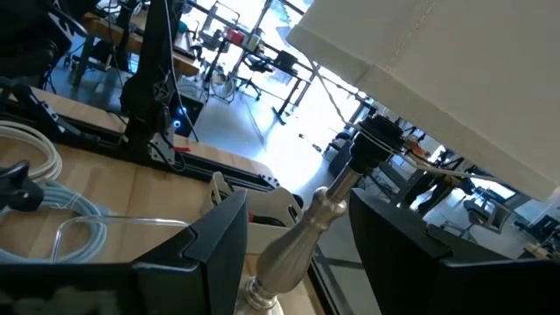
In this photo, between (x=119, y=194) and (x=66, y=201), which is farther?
(x=119, y=194)

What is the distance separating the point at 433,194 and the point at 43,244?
3.94 m

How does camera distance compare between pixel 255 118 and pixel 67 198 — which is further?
pixel 255 118

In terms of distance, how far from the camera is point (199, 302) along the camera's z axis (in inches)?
2.19

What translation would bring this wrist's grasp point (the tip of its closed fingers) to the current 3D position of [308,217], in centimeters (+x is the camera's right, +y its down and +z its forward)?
(2.2, 5.0, 21.1)

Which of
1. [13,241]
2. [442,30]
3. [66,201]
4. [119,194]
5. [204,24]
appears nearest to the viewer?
[442,30]

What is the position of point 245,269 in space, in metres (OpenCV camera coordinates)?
(-0.059, 0.200, 0.499)

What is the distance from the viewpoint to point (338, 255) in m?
2.39

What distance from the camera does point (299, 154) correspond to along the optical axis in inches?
153.46

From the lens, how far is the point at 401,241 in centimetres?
7.1

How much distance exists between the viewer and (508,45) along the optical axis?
150 mm

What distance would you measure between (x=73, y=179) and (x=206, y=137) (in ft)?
7.97

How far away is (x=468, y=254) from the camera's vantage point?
6.0 cm

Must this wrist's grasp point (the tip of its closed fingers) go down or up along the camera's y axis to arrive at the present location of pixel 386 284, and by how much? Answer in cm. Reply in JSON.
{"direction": "down", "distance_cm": 1.8}

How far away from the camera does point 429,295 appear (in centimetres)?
6.1

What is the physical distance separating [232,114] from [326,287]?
3505 millimetres

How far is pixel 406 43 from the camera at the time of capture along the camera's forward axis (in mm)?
146

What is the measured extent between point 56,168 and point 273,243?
0.38m

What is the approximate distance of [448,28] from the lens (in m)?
0.14

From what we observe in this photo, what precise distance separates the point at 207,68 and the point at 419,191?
343.1cm

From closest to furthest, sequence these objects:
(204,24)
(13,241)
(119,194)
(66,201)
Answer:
(13,241) → (66,201) → (119,194) → (204,24)

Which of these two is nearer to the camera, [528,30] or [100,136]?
[528,30]

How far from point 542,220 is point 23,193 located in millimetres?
5512

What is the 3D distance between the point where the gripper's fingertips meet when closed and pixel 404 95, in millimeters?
86

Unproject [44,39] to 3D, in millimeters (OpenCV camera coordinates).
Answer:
(-229, -114, 275)

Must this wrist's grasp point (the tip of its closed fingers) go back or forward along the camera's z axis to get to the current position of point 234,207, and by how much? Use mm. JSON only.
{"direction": "back", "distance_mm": 22}

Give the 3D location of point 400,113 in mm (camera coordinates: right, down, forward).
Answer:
(66, -23, 155)
